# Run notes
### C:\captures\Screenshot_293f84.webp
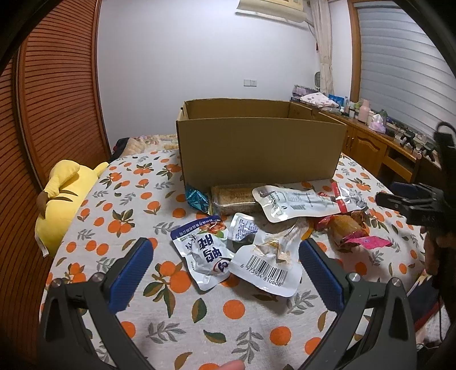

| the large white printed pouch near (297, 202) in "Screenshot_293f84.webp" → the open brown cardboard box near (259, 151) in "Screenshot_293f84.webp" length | 9.5 centimeters |
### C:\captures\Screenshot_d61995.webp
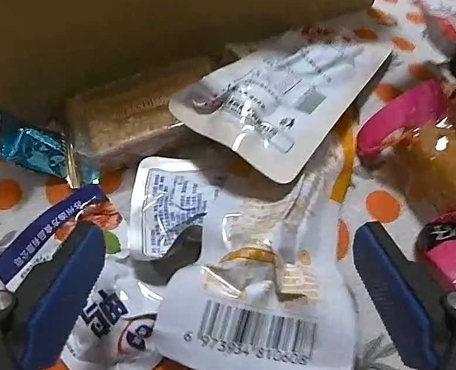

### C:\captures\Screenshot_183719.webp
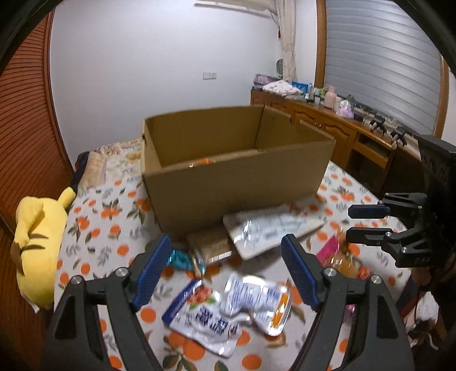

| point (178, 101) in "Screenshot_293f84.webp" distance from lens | 184.3 centimeters |
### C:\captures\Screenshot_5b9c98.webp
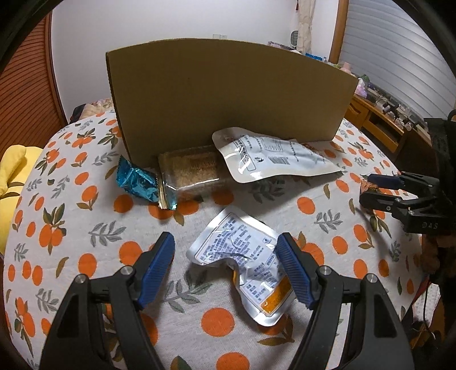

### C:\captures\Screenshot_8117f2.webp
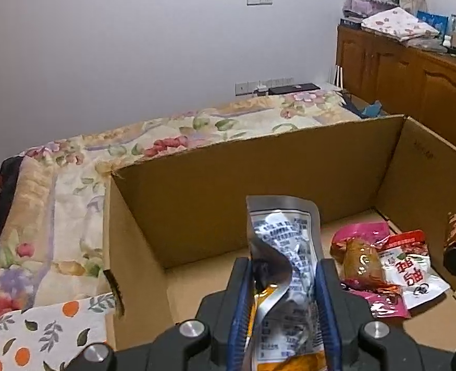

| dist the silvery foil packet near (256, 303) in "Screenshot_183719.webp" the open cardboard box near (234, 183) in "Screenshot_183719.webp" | 14.1 centimeters |
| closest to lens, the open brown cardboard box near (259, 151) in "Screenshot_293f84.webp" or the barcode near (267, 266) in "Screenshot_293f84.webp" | the barcode |
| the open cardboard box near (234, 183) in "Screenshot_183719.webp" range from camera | 20.9 centimeters |
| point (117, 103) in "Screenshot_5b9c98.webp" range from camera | 10.8 centimeters |
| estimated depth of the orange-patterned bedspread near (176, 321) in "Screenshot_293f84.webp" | 12.3 centimeters |
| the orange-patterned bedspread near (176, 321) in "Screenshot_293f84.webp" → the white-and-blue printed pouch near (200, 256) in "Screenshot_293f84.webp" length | 7.5 centimeters |
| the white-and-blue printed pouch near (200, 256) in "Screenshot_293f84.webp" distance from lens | 17.2 centimeters |
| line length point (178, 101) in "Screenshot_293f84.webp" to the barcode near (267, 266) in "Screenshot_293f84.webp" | 210.9 centimeters |
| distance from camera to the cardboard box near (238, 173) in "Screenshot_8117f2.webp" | 28.7 centimeters |
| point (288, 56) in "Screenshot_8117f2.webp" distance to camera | 201.7 centimeters |
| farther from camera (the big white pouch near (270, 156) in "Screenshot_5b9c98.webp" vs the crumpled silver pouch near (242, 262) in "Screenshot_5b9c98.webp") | the big white pouch |
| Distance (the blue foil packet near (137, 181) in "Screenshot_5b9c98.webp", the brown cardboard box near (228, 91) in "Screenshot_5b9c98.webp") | 10.9 centimeters |
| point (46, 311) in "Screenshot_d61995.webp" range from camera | 7.3 centimeters |
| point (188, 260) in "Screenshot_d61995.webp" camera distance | 14.7 centimeters |
